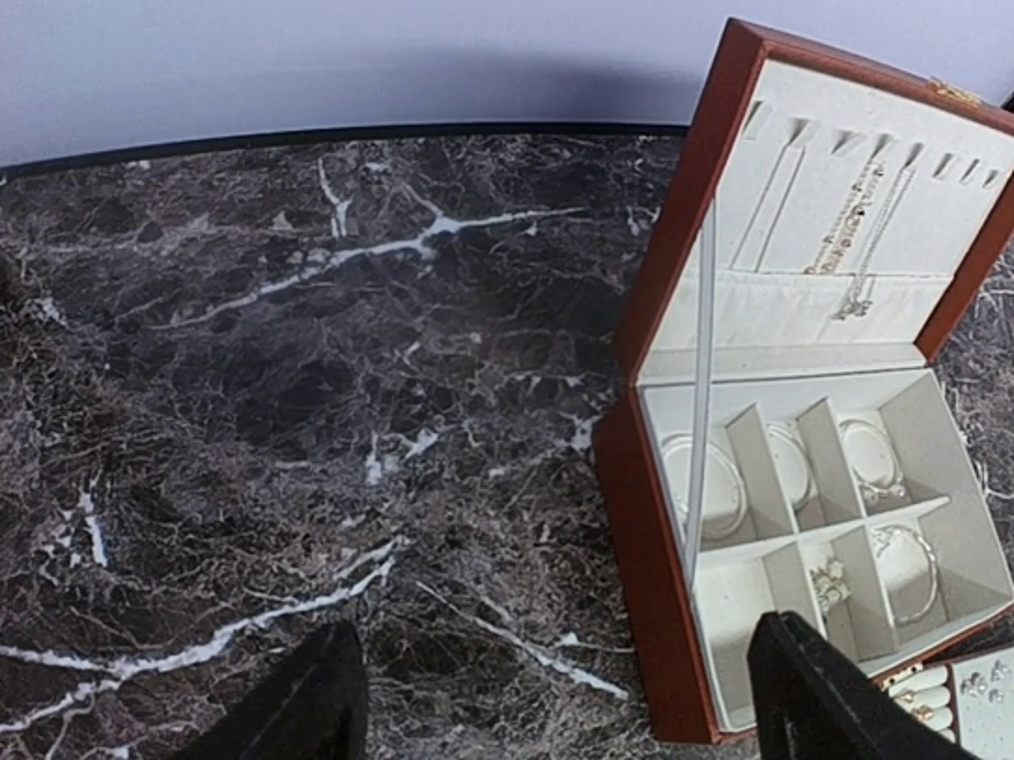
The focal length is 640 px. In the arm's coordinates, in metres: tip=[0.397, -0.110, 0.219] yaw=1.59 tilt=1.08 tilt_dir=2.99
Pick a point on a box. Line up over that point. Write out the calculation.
Box: at (850, 195)
Spot straight below the gripper: (427, 696)
Gap right in the picture ≈ 0.165 m
Gap up in the picture ≈ 0.202 m
Picture right, in the arm's axes = (cos(yaw), sin(yaw)) = (cos(1.59), sin(1.59)) = (-0.019, 1.000)
Picture up, in the arm's axes = (-sin(yaw), cos(yaw)) = (-1.000, -0.019)
Move = gap right · picture right + gap up · picture up = 0.165 · (-0.019, 1.000) + 0.202 · (-1.000, -0.019) = (-0.205, 0.161) m
Goal = tip + move = (0.397, -0.110) + (-0.205, 0.161) = (0.192, 0.051) m
Distance to move = √((-0.205)² + 0.161²) = 0.261 m
Already lined up (within 0.02 m)? 0.261 ≥ 0.02, so no
